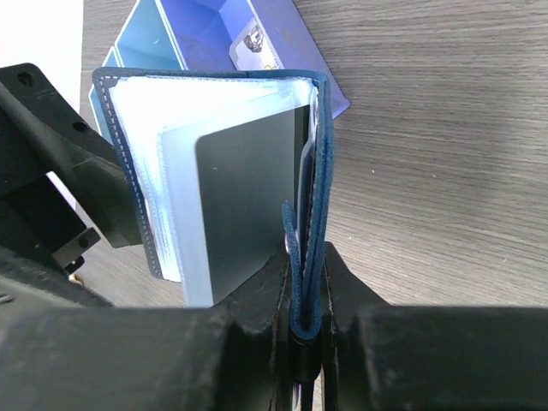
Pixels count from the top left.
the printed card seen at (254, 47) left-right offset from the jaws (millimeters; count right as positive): -48
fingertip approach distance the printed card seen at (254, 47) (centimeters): 21.1
